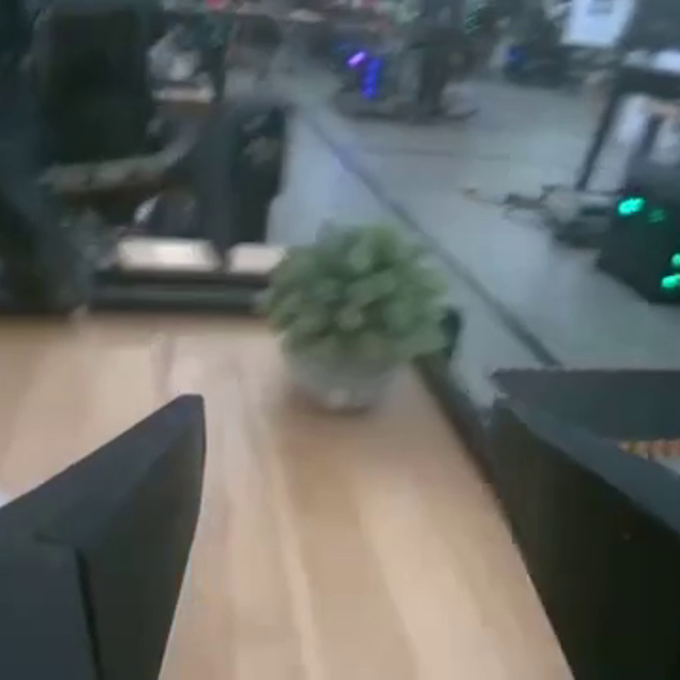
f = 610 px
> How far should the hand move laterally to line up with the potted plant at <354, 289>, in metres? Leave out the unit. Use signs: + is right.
0.040
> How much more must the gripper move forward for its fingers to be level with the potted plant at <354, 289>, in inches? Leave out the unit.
13.0
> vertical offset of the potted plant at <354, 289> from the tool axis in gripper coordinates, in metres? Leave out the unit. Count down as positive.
0.069
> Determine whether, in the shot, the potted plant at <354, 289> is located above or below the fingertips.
above
